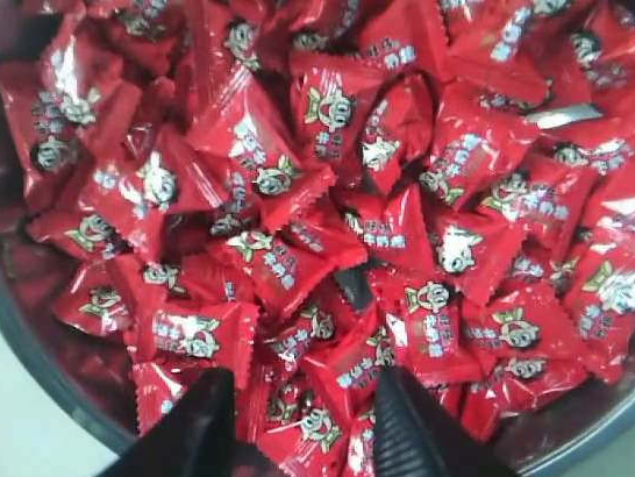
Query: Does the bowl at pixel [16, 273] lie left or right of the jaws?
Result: Left.
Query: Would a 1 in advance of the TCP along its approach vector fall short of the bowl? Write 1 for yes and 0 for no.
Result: 1
